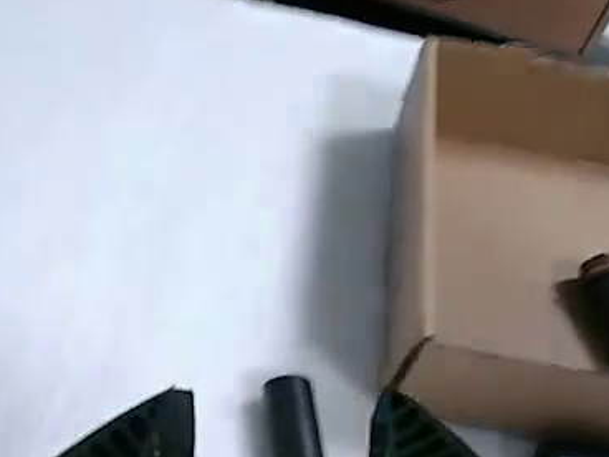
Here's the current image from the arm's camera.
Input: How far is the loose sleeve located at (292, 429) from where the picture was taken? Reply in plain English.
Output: The estimated depth of the loose sleeve located at (292, 429) from the camera is 0.246 metres.
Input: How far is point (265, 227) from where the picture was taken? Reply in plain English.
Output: The estimated depth of point (265, 227) from the camera is 0.322 metres.
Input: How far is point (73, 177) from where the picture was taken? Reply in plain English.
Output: The estimated depth of point (73, 177) from the camera is 0.321 metres.
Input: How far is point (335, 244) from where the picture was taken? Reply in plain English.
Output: The estimated depth of point (335, 244) from the camera is 0.323 metres.
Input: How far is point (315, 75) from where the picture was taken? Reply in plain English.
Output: The estimated depth of point (315, 75) from the camera is 0.396 metres.
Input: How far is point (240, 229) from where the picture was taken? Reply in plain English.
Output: The estimated depth of point (240, 229) from the camera is 0.319 metres.
